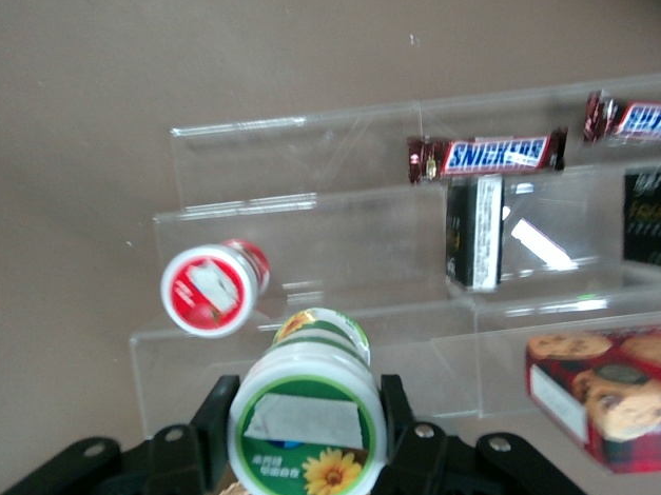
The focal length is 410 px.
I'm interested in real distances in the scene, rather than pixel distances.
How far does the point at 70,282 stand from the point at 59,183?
0.331 feet

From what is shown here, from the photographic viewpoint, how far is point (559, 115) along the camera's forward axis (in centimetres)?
39.9

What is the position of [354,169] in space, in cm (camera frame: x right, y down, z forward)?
(2.4, -7.8, 40.5)

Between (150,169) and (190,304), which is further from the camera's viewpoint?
(150,169)

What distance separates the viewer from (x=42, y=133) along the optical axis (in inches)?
15.91

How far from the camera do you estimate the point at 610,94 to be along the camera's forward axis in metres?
0.396

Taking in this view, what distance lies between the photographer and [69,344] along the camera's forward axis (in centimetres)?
42.3

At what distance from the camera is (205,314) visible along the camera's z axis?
24.4cm

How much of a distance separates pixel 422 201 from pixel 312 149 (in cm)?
12.0

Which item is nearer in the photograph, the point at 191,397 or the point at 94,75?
the point at 191,397

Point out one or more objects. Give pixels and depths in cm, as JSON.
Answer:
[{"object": "gum", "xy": [309, 423], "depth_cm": 12.7}]

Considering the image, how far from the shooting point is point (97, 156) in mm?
406

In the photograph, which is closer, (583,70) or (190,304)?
(190,304)

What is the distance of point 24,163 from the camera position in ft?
1.335

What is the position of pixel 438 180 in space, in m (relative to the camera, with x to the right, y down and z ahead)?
(0.099, -0.062, 0.372)

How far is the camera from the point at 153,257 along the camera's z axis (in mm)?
414

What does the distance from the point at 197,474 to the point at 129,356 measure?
39.2cm

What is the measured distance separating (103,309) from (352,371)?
37.7 centimetres
